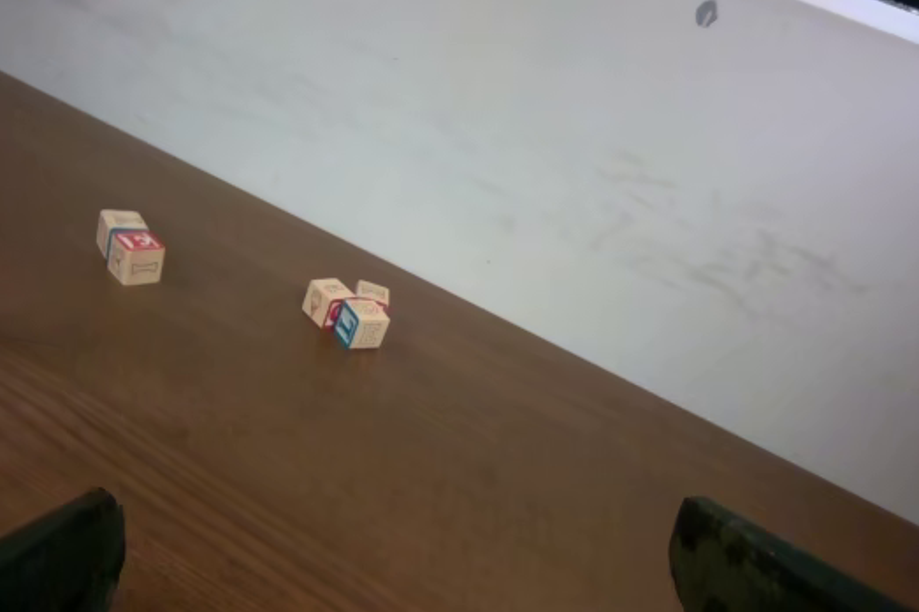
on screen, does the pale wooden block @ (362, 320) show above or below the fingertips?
above
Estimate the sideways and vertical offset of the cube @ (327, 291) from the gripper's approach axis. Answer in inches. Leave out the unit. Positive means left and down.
(2.3, 4.4)
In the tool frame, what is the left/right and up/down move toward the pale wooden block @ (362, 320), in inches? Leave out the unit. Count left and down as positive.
(1.1, 4.9)
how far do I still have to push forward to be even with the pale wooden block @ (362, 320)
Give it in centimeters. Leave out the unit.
34.2
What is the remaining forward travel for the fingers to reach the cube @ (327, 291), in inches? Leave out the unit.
14.6
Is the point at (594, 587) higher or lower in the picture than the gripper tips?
lower
